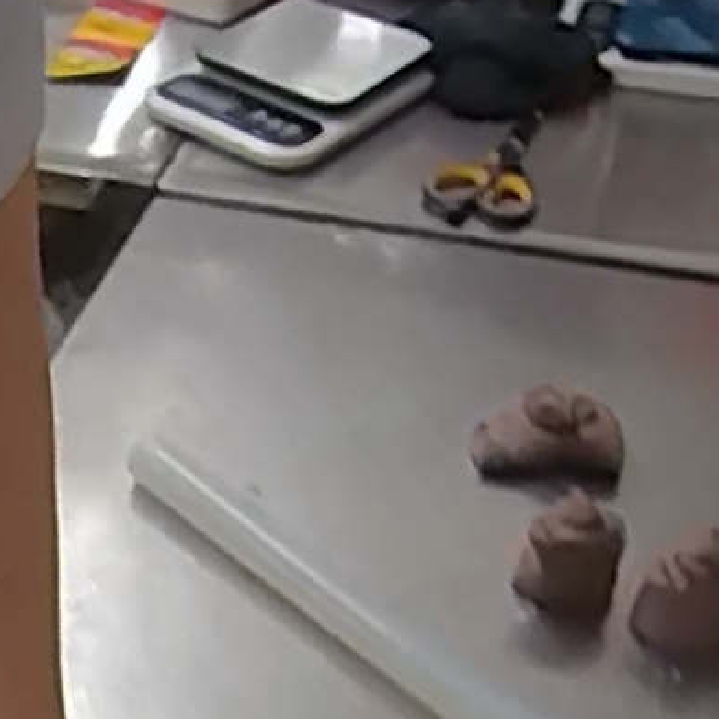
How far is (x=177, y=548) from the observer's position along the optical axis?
0.70 meters

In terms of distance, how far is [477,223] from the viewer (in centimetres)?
94.6

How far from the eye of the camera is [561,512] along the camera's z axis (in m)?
0.68

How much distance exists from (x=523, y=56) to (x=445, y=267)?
26.0cm

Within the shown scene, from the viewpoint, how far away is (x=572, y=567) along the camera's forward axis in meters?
0.70

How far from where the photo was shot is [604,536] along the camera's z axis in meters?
0.68

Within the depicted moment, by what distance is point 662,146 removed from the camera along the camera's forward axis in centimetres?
132.1

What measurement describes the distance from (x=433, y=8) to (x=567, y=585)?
1.961 feet

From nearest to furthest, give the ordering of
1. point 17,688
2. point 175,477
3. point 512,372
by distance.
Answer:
1. point 17,688
2. point 175,477
3. point 512,372

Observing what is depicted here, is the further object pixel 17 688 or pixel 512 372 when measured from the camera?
pixel 512 372

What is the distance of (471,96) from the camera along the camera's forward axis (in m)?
1.09

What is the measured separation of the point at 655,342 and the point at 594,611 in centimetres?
52.6

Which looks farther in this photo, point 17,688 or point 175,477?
point 175,477

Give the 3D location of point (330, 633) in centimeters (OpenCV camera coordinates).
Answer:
(-1.4, 12.8, 67.2)

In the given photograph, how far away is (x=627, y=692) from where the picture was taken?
2.249 ft

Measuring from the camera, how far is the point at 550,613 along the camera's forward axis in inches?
27.56

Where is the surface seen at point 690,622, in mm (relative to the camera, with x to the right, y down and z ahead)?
(146, 117, 658)

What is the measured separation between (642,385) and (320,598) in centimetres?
57.2

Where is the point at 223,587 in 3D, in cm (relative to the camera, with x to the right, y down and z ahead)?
(-6.6, 11.0, 69.2)

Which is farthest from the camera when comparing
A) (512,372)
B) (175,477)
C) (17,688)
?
(512,372)

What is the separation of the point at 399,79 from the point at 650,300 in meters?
0.29

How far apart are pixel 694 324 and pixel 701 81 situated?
0.808ft
